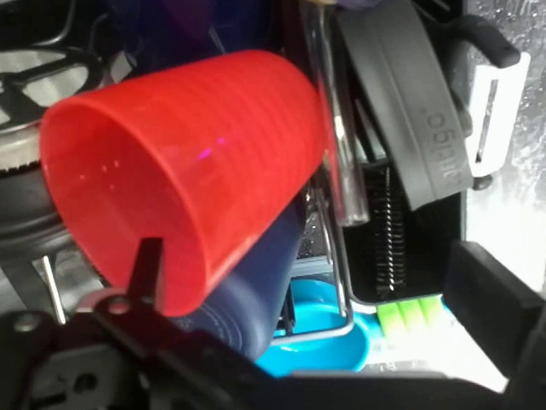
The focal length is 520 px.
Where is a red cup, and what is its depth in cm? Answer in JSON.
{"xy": [183, 150], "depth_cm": 14.3}
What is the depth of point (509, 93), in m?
0.175
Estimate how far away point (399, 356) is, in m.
0.554
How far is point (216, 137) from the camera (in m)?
0.152
